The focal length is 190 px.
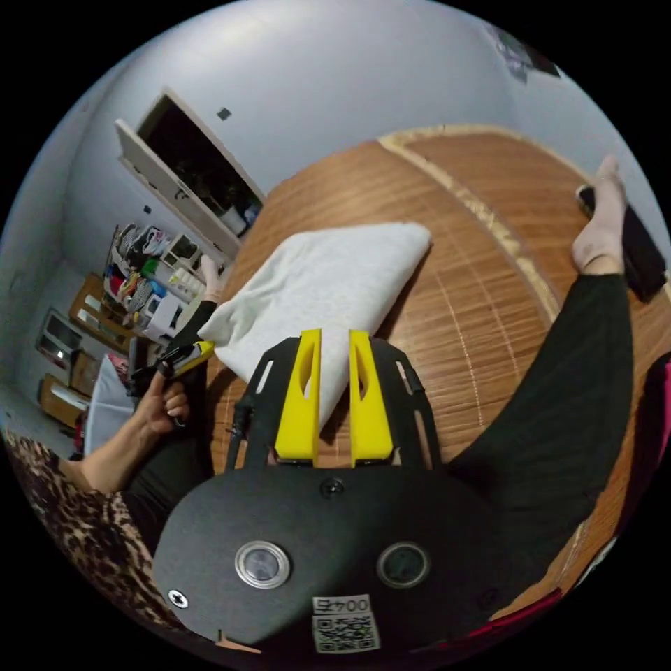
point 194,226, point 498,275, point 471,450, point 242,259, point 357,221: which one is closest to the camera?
point 471,450

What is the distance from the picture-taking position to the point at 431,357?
0.318 m

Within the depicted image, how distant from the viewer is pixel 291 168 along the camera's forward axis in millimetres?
1653

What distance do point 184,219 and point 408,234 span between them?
340.0cm

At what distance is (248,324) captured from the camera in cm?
47.2

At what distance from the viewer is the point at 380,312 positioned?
0.352m

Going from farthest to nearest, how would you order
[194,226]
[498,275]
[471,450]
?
[194,226], [498,275], [471,450]

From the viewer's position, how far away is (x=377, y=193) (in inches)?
24.08

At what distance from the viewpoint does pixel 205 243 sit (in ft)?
8.424

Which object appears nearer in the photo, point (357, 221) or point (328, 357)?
point (328, 357)

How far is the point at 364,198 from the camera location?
632mm

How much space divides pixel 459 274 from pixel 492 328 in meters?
0.137

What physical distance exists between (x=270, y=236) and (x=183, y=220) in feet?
9.072

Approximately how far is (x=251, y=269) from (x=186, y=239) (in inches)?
116.58

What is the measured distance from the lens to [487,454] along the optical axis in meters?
0.202

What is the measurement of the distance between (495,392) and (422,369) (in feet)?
0.436

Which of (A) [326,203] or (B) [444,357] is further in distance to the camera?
(A) [326,203]

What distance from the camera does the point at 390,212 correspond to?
1.724ft

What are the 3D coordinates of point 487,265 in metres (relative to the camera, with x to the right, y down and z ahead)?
(0.321, -0.160, 0.323)

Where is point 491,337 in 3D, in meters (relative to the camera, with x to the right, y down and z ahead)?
(0.271, -0.008, 0.278)

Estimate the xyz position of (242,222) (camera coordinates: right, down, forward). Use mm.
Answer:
(-1937, -2468, 3350)

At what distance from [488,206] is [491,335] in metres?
0.409
